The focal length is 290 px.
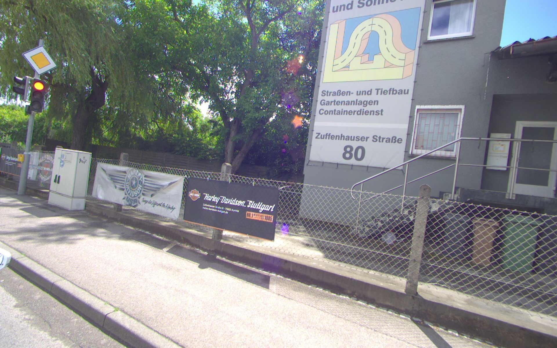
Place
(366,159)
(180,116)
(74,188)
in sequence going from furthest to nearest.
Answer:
(180,116) → (366,159) → (74,188)

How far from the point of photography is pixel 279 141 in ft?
58.5

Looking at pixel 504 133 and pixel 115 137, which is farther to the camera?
pixel 115 137

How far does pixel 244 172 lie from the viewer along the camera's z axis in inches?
696

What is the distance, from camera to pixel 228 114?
15.8m

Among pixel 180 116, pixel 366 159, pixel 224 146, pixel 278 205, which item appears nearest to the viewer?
pixel 278 205

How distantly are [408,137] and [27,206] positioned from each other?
10.1 m

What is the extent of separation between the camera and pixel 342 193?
363 inches

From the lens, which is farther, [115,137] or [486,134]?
[115,137]

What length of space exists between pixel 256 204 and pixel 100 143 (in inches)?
809

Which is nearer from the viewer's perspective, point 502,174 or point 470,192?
point 470,192

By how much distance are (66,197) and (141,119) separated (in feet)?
38.0

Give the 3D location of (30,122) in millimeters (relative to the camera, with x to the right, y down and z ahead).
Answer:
(-25881, -5928, 29660)

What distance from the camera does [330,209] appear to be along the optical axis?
939cm

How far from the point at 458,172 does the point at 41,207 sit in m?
10.6

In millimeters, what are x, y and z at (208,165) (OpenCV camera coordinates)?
(-4530, -976, 18190)

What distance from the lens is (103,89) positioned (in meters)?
18.2

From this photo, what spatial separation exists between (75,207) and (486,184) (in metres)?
10.5

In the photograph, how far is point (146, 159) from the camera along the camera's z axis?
19.2 m

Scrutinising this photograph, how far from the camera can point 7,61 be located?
1466 cm

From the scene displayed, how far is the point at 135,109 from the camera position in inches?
660

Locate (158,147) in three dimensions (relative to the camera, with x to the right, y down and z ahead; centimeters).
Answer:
(-895, -242, 2110)

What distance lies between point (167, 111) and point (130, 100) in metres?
5.43
